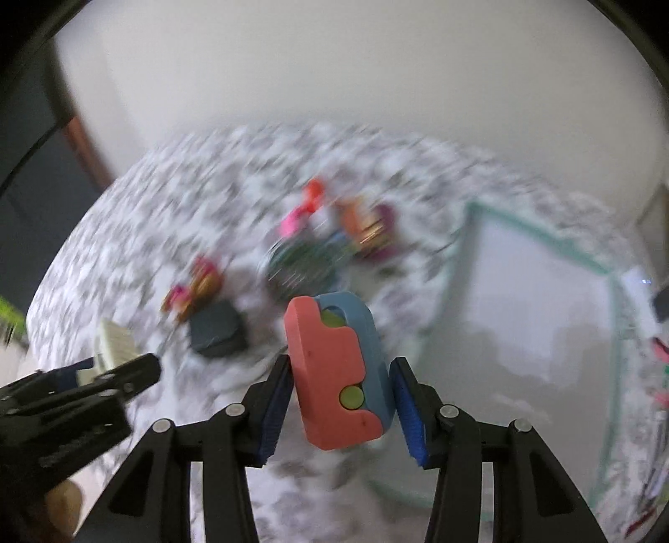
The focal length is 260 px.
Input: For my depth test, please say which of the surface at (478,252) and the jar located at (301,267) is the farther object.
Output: The surface at (478,252)
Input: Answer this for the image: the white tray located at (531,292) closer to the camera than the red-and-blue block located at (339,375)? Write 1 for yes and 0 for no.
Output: 0
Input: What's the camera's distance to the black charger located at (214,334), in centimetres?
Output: 19 cm
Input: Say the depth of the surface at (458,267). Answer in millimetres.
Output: 236 mm
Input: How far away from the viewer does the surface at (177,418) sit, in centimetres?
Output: 18 cm
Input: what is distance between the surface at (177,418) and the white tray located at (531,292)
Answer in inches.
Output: 14 in
